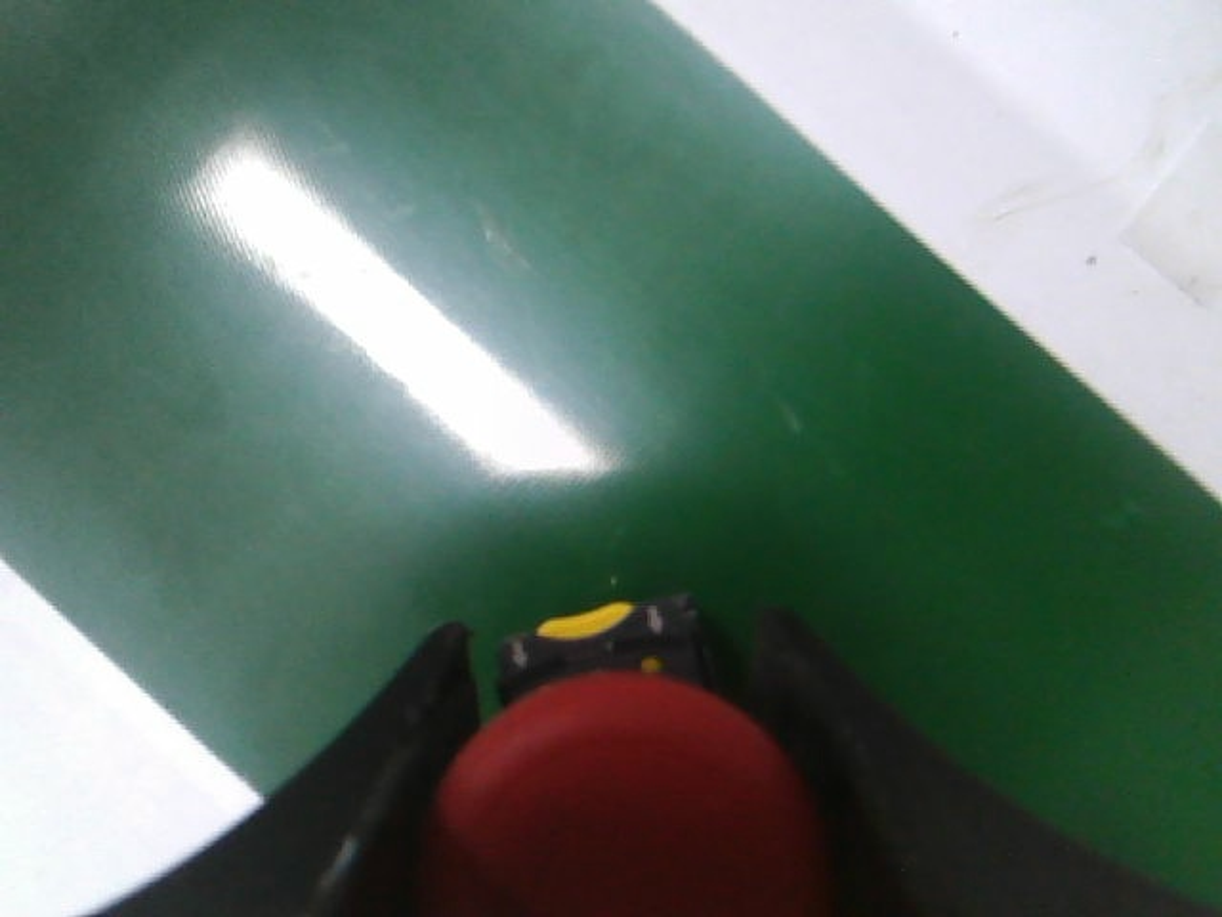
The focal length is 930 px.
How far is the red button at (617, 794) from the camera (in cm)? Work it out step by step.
True size ≈ 3.5 cm
Edge pixels: (438, 794), (806, 794)
Size in pixels = 806 - 438 = 368 px
Distance = focal length × true size / size in pixels = 930 × 3.5 / 368 = 8.8 cm
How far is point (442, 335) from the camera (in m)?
0.17
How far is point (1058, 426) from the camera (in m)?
0.17
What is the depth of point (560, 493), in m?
0.17
